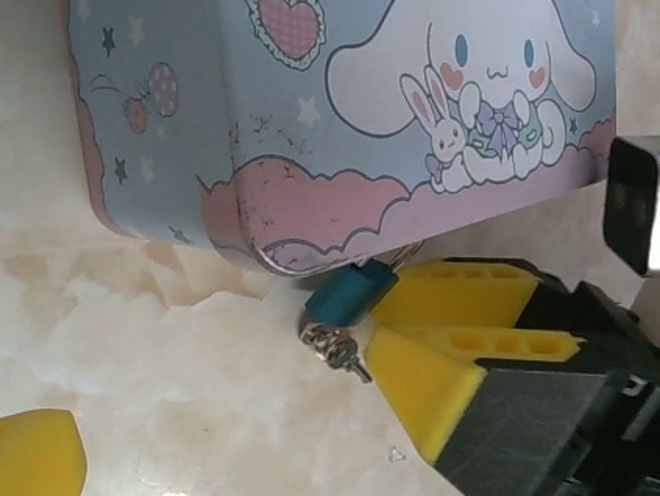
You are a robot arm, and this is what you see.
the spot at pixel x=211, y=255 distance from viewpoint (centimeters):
19.7
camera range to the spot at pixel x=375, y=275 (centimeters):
22.2
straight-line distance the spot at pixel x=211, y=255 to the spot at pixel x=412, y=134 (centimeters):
8.3
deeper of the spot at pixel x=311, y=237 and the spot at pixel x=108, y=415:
spot at pixel x=108, y=415
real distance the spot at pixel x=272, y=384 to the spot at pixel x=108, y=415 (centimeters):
5.7
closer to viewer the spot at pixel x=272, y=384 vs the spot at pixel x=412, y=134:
spot at pixel x=412, y=134
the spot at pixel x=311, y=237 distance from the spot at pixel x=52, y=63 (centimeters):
8.8
